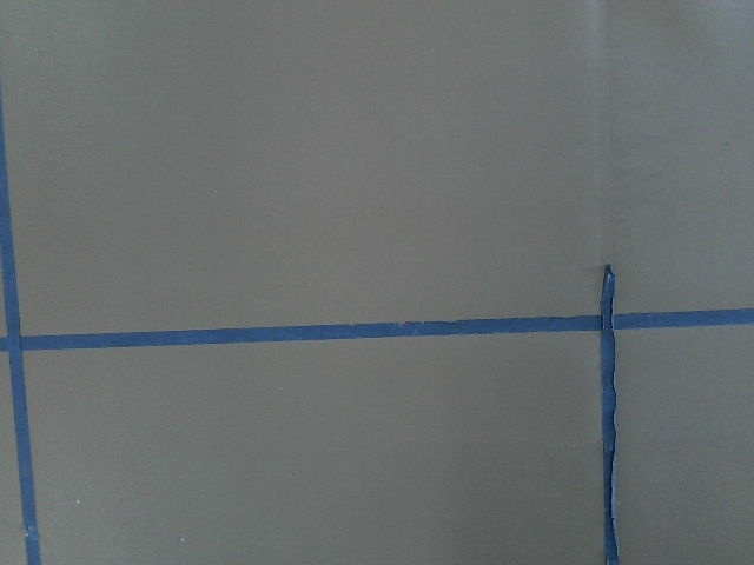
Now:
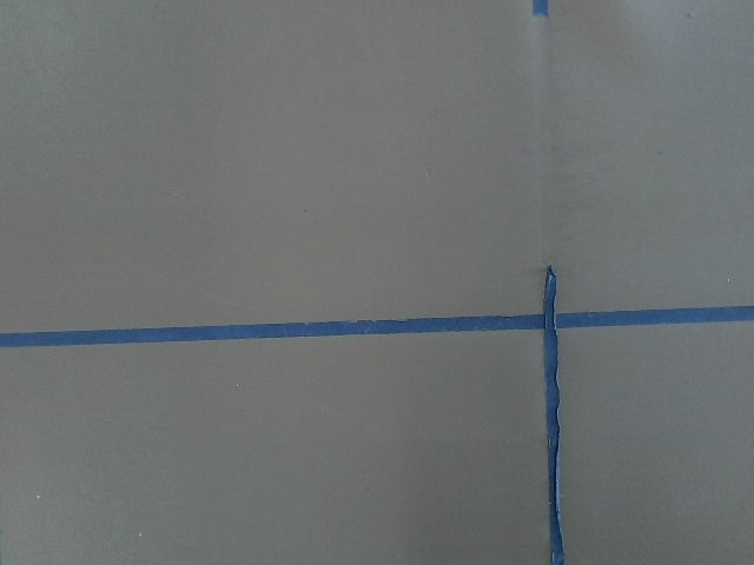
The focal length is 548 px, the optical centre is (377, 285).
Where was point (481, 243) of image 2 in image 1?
[535, 240]
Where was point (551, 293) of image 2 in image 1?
[610, 293]
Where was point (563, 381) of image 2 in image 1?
[621, 385]
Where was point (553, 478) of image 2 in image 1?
[608, 484]
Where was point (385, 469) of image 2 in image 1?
[434, 474]
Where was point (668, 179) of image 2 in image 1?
[734, 172]
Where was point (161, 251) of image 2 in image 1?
[201, 250]
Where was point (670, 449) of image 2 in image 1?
[732, 454]
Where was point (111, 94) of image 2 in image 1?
[145, 86]
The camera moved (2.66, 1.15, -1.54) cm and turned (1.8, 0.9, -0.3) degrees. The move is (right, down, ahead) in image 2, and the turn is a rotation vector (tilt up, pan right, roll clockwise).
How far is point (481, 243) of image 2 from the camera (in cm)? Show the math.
Match in image 1: (535, 240)
Lens distortion: small
Without the rotation = (535, 240) rotated by (-1.8, -0.9, 0.3) degrees = (526, 258)
Shift in x = 526 − 481 = 45 px
Pixels from centre = 526 − 377 = 149 px
Depth = (focal length × move right − pixels from centre × move ahead) / shift = (548 × 2.66 − 149 × (-1.54)) / 45 = (1457.68 − (-229.46)) / 45 = 1687.14 / 45 = 37.5 cm
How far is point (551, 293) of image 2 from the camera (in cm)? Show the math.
Match in image 1: (610, 293)
Lens distortion: small
Without the rotation = (610, 293) rotated by (-1.8, -0.9, 0.3) degrees = (600, 311)
Shift in x = 600 − 551 = 49 px
Pixels from centre = 600 − 377 = 223 px
Depth = (focal length × move right − pixels from centre × move ahead) / shift = (548 × 2.66 − 223 × (-1.54)) / 49 = (1457.68 − (-343.42)) / 49 = 1801.1 / 49 = 36.8 cm
